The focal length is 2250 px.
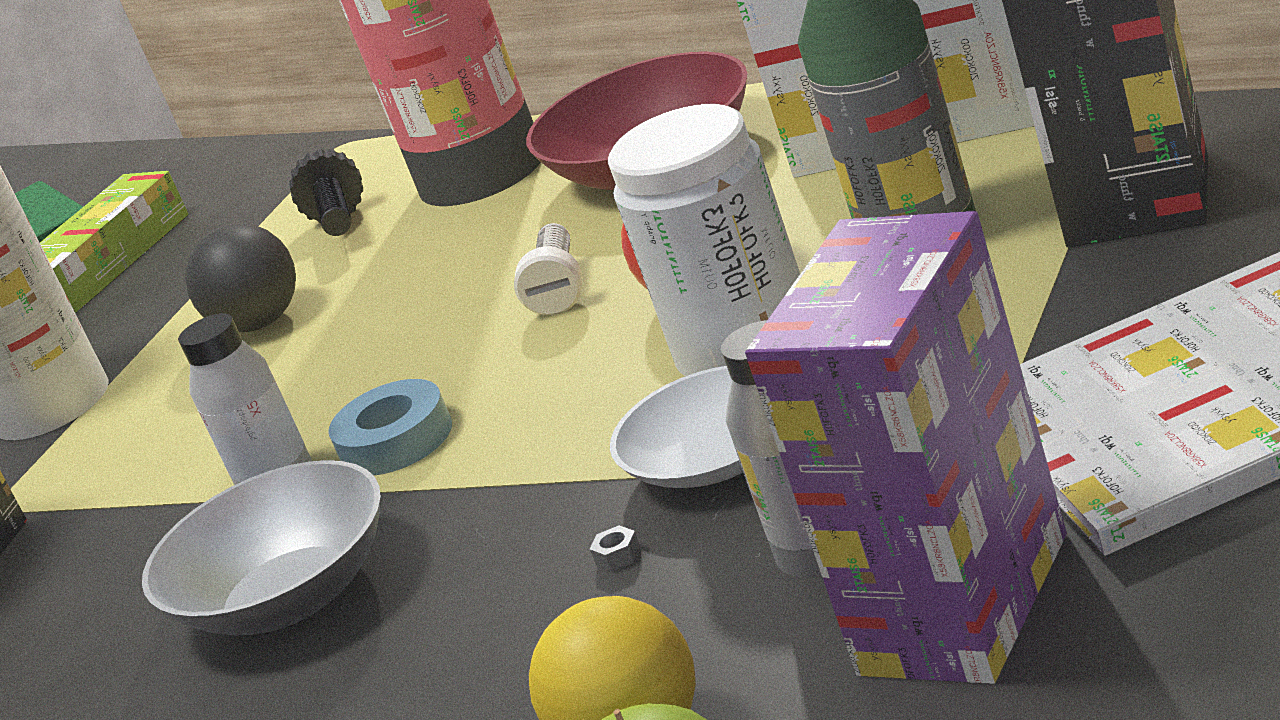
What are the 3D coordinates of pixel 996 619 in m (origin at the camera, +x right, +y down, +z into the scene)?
(0.139, 0.101, 0.877)

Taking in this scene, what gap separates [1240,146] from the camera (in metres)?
1.186

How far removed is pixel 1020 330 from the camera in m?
1.095

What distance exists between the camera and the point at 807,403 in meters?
0.834

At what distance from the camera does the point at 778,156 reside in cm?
135.9

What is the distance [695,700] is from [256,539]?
0.999ft

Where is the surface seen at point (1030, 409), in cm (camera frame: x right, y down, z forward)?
(15.8, 2.0, 91.1)

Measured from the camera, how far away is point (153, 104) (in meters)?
3.887

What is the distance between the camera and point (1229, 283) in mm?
1046

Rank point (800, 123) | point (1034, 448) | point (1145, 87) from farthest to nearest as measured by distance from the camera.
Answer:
point (800, 123)
point (1145, 87)
point (1034, 448)

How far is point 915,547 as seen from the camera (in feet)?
2.794

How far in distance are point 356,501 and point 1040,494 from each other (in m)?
0.363

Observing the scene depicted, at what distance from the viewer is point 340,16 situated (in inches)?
79.57

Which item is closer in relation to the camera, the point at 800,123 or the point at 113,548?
the point at 113,548

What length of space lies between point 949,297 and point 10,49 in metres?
3.147

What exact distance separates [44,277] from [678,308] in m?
0.434

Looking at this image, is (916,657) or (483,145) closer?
(916,657)

